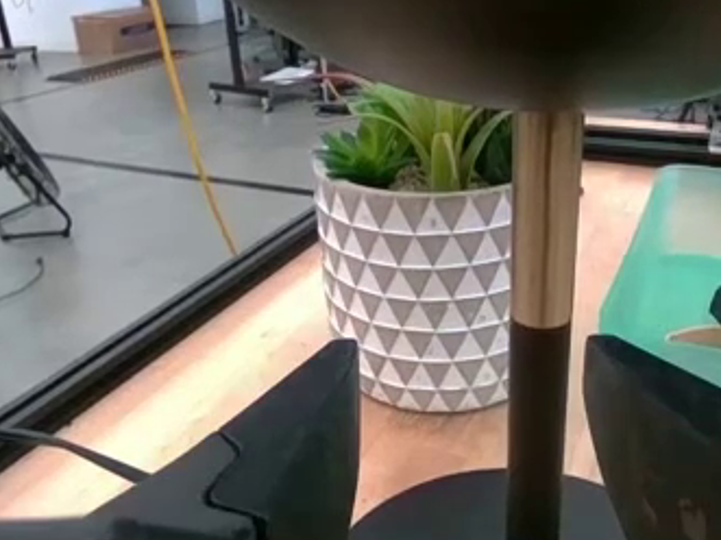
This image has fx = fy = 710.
the surface at column 133, row 231 depth from viewpoint ... 2.72 meters
distance from the surface at column 133, row 231 to the surface at column 375, row 495 ... 2.54 meters
the surface at column 177, row 20 z-depth ... 5.44 meters
the surface at column 79, row 190 depth (from camera) ... 3.15 meters
estimated depth of the surface at column 375, row 495 ... 0.34 meters
more remote of the surface at column 18, row 7 and the surface at column 157, row 223 ... the surface at column 18, row 7
the surface at column 251, row 166 depth estimate ... 3.30 meters
